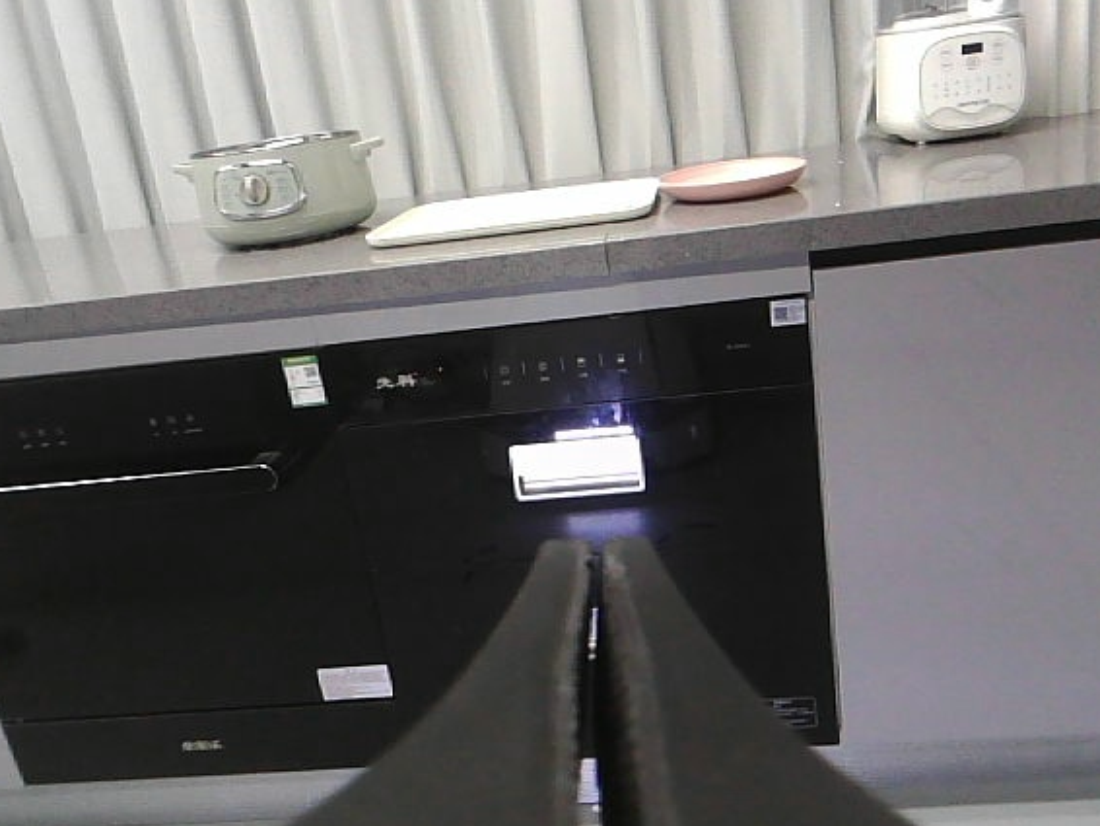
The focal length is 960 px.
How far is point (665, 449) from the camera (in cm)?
117.8
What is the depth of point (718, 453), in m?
1.173
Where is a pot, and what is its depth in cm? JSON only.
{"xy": [290, 187], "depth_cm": 130.5}
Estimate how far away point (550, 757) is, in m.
0.072
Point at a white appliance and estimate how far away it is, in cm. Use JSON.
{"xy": [951, 39], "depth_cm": 138.9}
